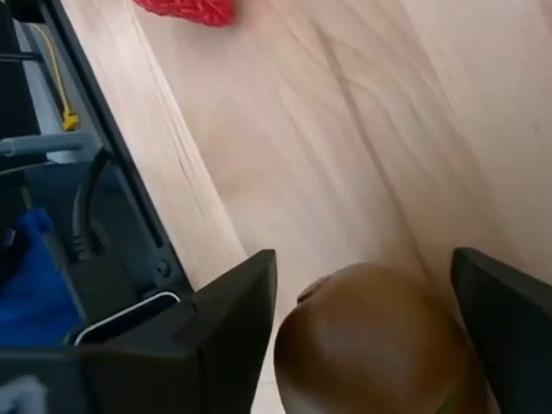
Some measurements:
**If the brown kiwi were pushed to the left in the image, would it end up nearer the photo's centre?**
yes

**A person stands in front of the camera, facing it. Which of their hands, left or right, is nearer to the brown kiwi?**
left

